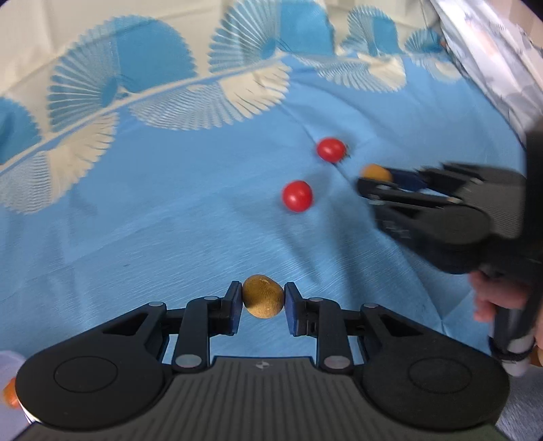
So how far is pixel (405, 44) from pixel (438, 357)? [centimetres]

79.3 centimetres.

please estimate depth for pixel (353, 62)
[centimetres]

39.6 centimetres.

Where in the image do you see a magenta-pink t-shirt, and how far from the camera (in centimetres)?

No magenta-pink t-shirt in this image.

